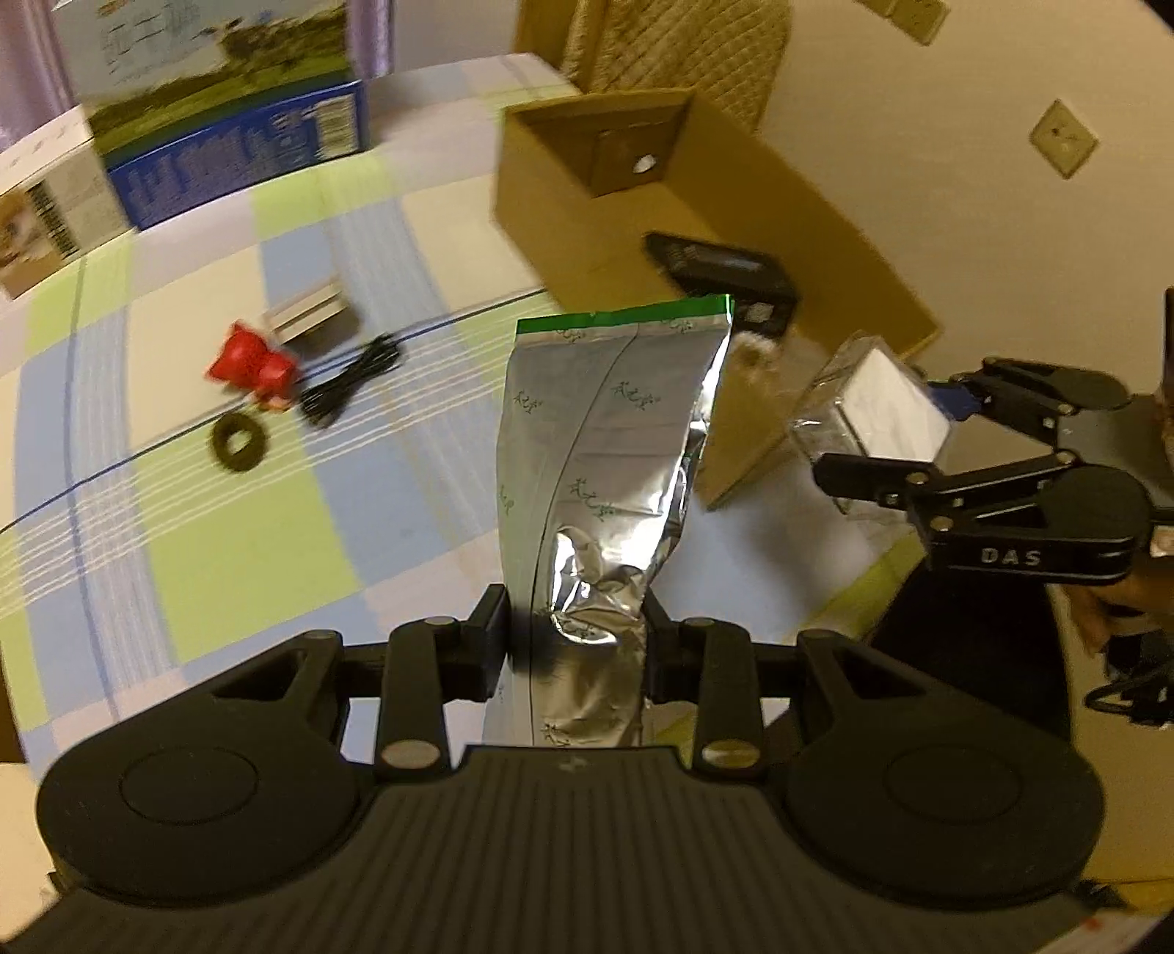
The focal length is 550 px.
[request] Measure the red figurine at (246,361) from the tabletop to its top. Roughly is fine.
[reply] 4 cm.
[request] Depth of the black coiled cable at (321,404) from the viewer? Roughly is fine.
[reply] 36 cm.
